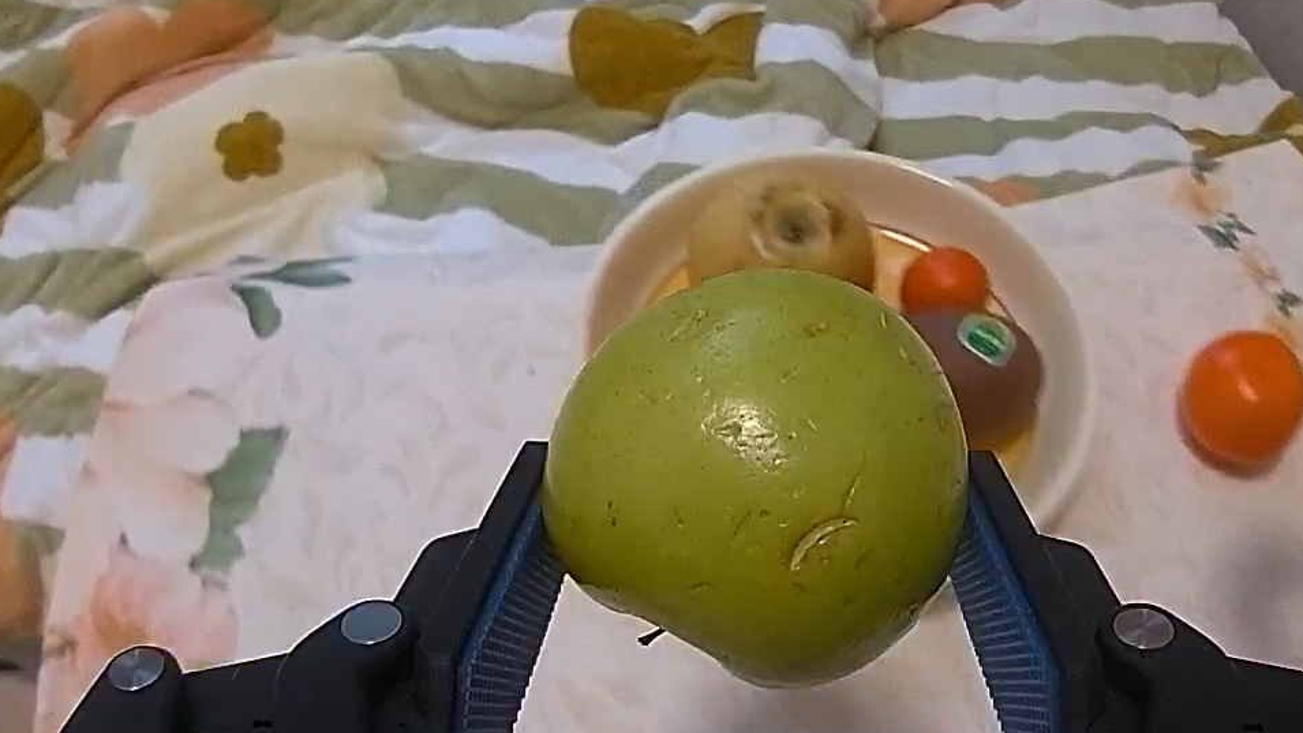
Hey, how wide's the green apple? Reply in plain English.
The green apple: about 4.8 cm.
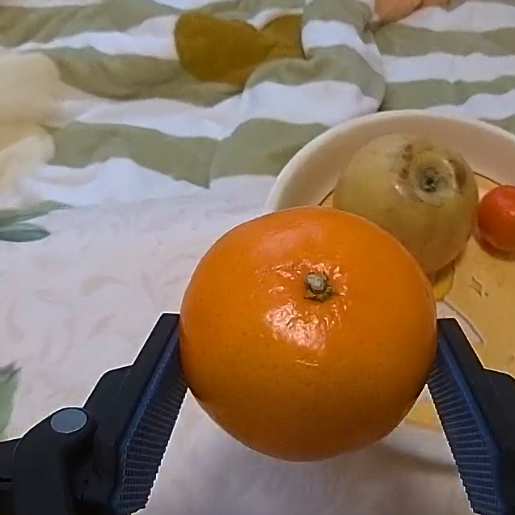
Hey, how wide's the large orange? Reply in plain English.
The large orange: about 5.1 cm.
